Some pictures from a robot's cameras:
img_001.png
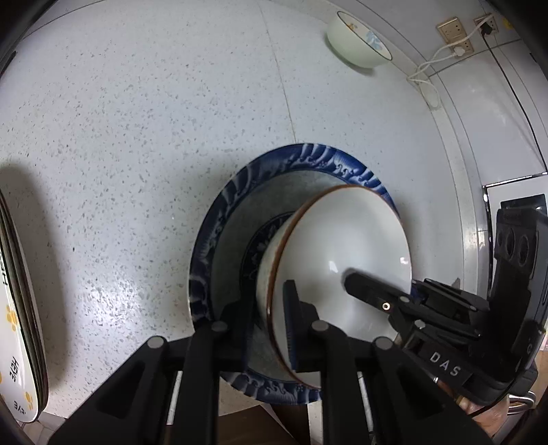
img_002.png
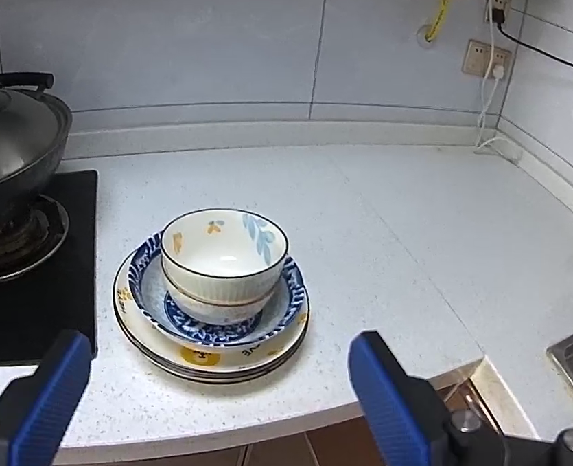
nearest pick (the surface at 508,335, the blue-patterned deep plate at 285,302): the blue-patterned deep plate at 285,302
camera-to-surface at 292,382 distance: 395mm
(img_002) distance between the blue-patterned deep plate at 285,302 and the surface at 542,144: 852mm
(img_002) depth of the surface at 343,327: 462mm
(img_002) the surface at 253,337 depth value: 369mm
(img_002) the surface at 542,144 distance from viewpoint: 887mm
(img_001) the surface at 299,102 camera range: 176mm
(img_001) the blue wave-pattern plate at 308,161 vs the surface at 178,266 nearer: the surface at 178,266
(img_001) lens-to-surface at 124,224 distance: 107mm
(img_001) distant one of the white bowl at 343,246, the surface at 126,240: the white bowl at 343,246
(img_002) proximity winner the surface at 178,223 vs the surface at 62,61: the surface at 178,223
